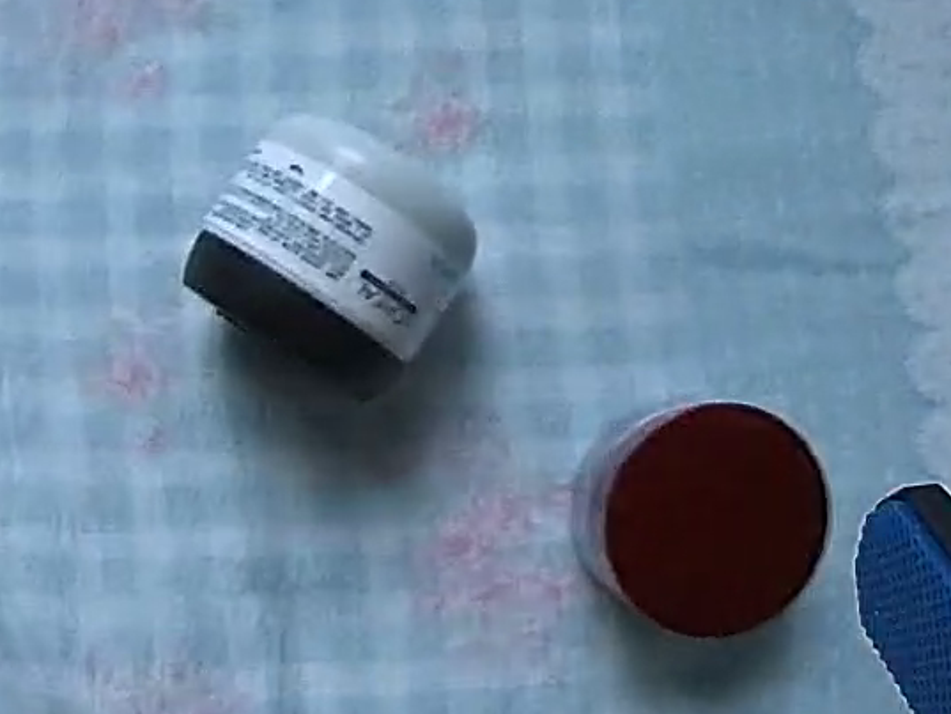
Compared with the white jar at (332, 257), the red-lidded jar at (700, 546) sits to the right in the photo.
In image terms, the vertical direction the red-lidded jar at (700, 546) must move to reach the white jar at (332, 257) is up.
